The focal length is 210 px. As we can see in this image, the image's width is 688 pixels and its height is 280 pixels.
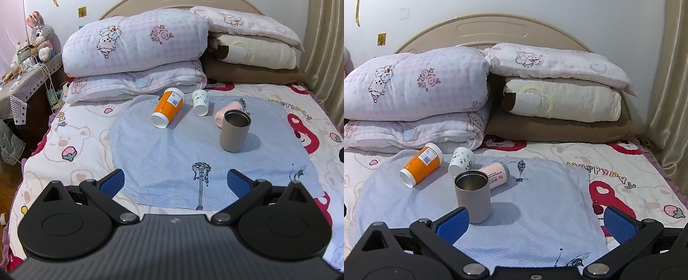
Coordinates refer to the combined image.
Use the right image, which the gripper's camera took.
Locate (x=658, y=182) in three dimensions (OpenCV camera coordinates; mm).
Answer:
(530, 147, 643)

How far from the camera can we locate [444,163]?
678 millimetres

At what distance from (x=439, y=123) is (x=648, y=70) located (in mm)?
1343

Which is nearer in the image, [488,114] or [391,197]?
[391,197]

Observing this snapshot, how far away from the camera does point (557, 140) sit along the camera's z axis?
87.1 cm

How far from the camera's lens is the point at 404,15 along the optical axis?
1075mm

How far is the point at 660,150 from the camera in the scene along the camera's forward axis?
115.5cm

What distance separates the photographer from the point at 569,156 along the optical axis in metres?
0.785

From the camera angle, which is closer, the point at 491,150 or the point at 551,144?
the point at 491,150

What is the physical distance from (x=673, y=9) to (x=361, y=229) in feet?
5.941

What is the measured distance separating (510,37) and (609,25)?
62.7 centimetres

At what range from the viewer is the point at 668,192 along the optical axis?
0.589 m

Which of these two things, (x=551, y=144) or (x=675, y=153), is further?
(x=675, y=153)

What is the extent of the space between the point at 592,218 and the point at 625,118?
1.832ft

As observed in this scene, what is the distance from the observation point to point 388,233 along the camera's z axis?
72mm

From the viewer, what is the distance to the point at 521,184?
1.973ft

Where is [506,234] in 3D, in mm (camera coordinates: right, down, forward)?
(-23, 207, 432)
